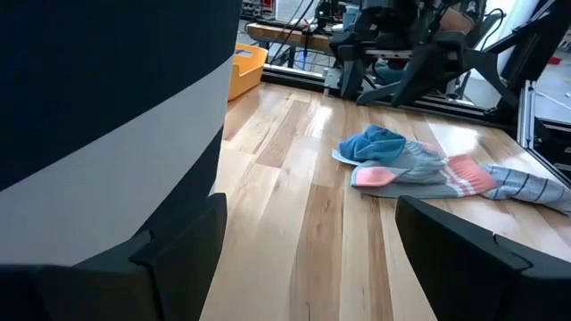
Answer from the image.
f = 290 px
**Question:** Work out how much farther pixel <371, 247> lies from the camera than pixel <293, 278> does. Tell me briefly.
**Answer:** 4.7 centimeters farther.

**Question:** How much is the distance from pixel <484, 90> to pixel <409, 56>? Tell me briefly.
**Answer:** Looks like 51.5 centimeters.

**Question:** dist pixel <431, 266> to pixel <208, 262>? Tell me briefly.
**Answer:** approx 6.7 centimeters

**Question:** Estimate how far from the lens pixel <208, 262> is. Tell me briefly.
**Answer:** 8.7 centimeters, roughly.

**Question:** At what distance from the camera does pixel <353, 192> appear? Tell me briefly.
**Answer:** The camera is 38.5 centimeters from pixel <353, 192>.

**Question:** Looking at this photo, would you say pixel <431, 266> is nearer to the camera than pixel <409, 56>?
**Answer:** Yes.

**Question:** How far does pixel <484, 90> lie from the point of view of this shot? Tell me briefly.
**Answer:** About 76.2 centimeters from the camera.

